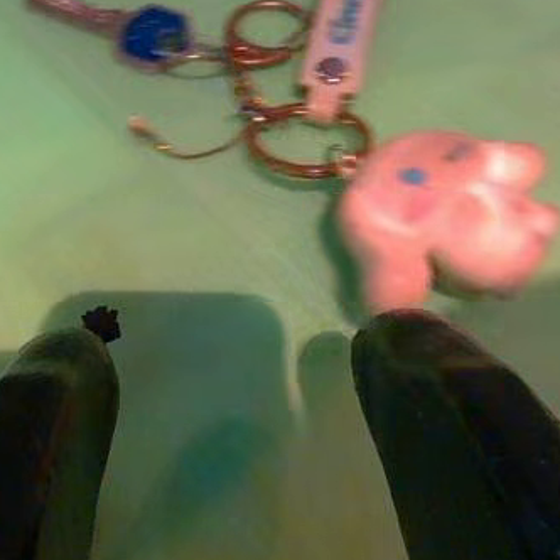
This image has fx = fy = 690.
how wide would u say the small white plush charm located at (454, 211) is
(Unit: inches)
1.4 in
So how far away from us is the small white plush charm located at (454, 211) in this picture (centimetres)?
12.8 cm
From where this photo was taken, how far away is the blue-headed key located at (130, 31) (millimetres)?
174 mm
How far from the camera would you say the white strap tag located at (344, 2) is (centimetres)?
17.2 cm
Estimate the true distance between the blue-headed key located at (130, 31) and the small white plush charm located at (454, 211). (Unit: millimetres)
94 mm
